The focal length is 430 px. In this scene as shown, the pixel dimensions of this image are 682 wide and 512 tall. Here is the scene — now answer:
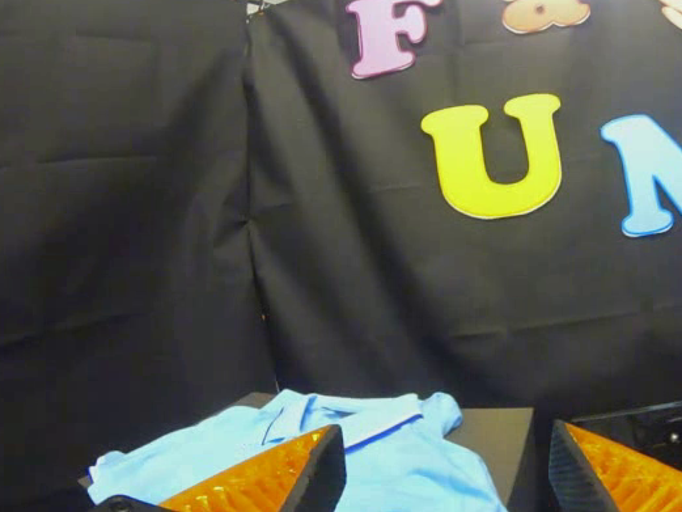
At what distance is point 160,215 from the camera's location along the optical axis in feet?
3.172

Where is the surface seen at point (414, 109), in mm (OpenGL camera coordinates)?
(172, 438, -1045)

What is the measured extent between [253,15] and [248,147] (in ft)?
1.859

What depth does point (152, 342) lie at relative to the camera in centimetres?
89.6

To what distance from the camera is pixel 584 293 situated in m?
0.849

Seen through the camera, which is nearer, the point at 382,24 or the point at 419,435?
the point at 419,435

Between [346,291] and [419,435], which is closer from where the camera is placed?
[419,435]

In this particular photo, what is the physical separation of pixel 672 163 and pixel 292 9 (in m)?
1.230

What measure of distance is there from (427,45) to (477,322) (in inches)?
33.87

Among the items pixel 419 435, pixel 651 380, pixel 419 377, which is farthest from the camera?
pixel 419 377

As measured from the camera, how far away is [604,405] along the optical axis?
812 millimetres

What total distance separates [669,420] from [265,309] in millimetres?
996

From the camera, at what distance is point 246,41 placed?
1.223 m

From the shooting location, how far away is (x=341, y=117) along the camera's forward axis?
109.7 centimetres

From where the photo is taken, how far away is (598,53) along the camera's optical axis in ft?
2.659

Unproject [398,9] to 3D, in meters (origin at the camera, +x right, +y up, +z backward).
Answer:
(0.114, 0.828, -1.063)

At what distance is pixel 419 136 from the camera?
1.039 m

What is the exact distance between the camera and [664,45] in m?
0.708

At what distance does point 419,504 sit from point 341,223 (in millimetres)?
903

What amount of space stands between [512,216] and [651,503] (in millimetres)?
945

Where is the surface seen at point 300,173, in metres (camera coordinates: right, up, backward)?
(-0.114, 0.247, -1.120)

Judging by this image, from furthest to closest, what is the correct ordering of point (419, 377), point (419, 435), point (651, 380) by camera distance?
point (419, 377) > point (651, 380) > point (419, 435)
